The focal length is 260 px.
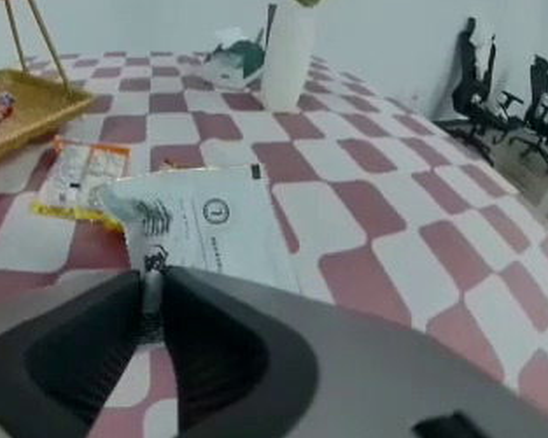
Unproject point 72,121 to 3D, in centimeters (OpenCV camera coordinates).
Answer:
(-28.1, -12.8, 28.0)

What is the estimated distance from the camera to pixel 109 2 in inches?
27.58

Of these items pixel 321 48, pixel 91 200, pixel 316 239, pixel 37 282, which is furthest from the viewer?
pixel 321 48

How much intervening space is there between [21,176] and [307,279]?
29.8cm

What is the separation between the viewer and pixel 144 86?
0.404m

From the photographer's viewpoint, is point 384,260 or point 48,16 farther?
point 48,16

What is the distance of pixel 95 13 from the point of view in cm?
70.1

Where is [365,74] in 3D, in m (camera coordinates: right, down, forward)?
(0.644, -0.858, 1.616)

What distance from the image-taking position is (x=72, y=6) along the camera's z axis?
62.5cm

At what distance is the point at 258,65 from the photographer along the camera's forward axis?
0.505 m

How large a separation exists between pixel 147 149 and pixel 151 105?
0.130 metres

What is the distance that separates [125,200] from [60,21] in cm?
126.1

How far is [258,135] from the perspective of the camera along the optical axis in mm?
368

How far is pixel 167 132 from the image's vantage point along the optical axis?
32.2 centimetres

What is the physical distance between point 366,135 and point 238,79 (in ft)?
0.808

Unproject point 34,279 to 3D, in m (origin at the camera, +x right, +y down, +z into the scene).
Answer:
(-0.164, 0.059, 0.145)

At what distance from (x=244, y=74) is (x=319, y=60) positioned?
421mm

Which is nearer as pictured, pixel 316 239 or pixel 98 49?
pixel 316 239

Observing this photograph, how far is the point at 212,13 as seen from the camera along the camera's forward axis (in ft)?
3.186

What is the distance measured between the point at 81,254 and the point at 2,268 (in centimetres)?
6.6

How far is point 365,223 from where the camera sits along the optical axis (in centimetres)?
29.3

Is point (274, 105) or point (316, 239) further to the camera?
point (274, 105)

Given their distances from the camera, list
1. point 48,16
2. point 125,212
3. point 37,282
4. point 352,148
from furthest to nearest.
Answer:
point 48,16, point 352,148, point 37,282, point 125,212
